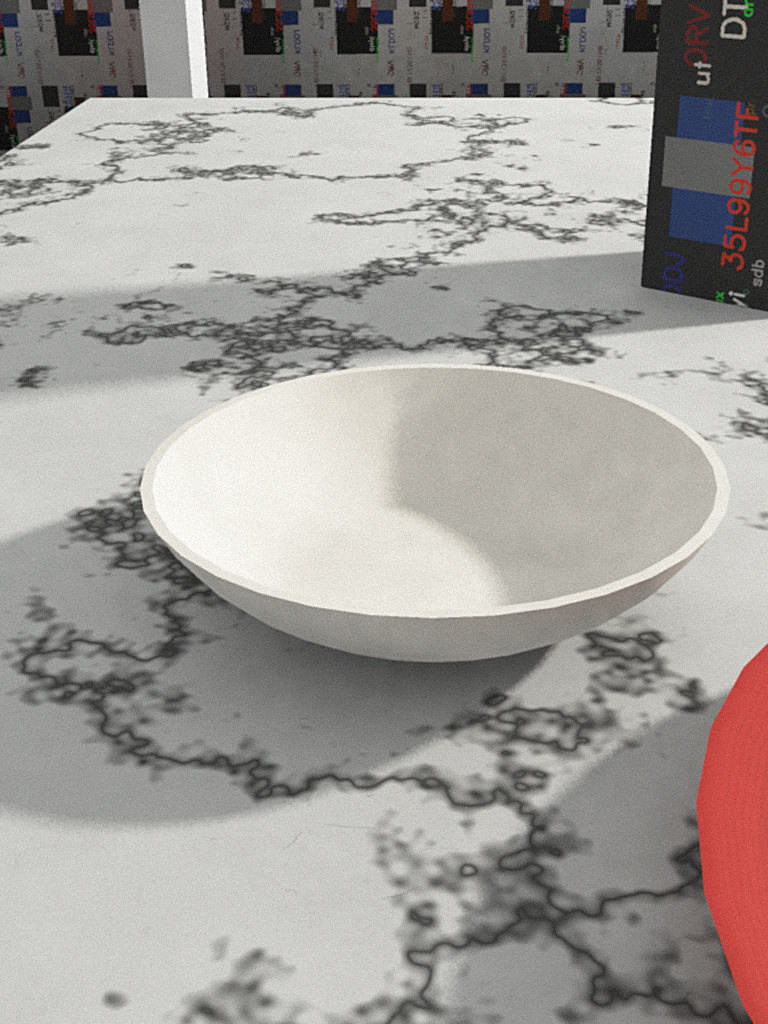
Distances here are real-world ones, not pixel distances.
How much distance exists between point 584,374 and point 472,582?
16.3 cm

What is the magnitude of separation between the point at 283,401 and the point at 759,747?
0.184 meters

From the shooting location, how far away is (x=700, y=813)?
235 millimetres

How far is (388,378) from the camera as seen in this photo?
0.402 meters

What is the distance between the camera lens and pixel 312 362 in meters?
0.503

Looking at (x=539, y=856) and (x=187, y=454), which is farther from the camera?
(x=187, y=454)

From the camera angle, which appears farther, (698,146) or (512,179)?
(512,179)

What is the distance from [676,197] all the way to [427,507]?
0.765ft

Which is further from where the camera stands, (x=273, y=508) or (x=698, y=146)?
(x=698, y=146)

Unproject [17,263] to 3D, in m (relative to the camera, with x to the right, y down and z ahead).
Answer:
(-0.168, -0.114, 0.623)

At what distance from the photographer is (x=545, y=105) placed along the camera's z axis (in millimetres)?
946

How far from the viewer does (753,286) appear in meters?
0.545

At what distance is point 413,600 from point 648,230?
28.3cm

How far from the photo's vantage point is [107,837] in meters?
0.269

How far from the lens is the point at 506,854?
26.3 cm

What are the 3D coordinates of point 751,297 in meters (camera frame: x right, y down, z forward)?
(0.148, -0.086, 0.548)

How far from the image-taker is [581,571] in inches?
13.88
